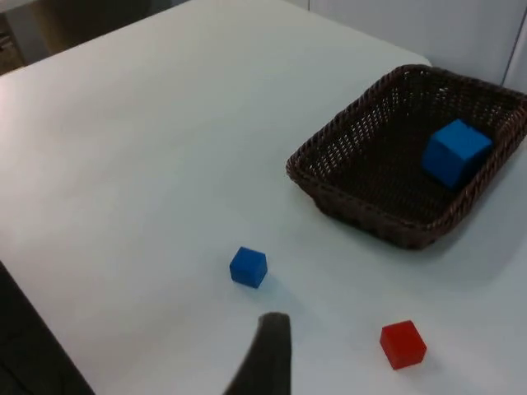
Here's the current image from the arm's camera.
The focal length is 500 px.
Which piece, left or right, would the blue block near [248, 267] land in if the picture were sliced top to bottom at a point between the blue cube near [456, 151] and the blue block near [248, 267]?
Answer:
left
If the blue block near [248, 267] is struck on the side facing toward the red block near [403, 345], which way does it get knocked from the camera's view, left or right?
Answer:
left
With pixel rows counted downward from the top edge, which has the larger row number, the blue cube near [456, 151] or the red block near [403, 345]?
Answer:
the red block
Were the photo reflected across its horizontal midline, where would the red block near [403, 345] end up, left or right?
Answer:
right
